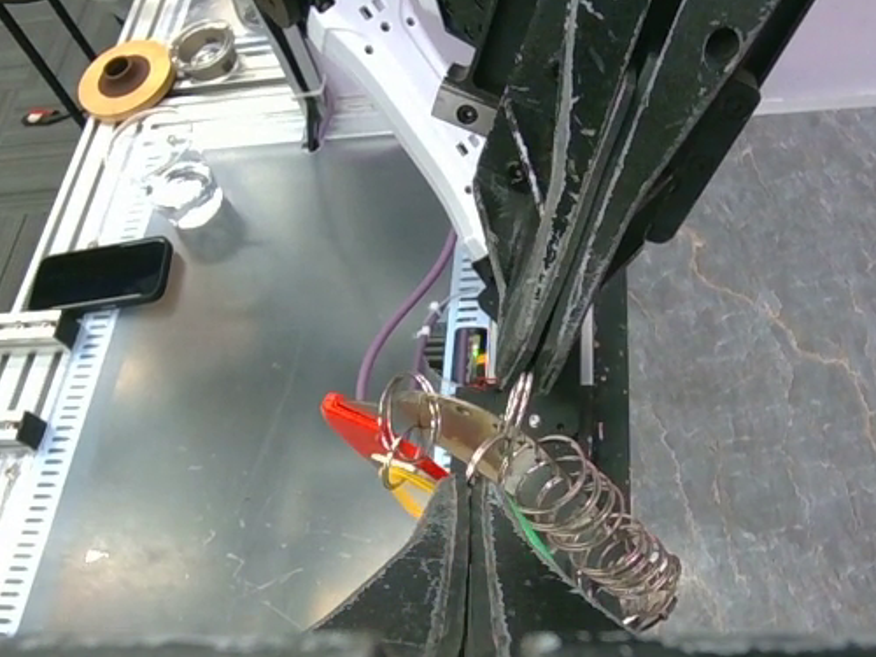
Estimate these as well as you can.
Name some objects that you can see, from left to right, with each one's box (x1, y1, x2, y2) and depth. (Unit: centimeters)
black smartphone: [28, 237, 173, 310], 74.9 cm
clear glass cup: [142, 130, 224, 230], 76.2 cm

